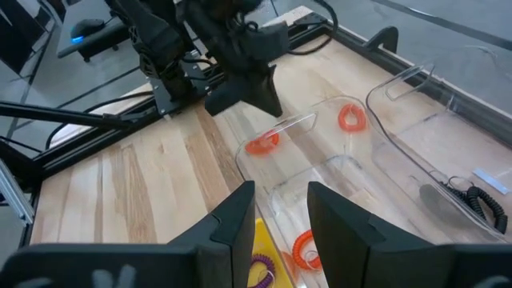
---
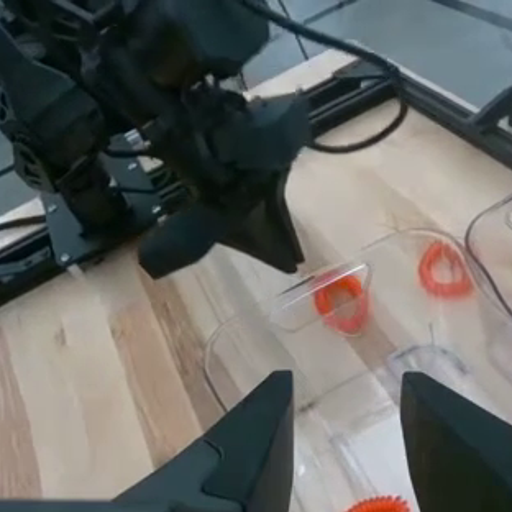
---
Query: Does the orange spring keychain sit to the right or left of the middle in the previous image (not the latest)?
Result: right
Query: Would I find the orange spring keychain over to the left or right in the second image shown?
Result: right
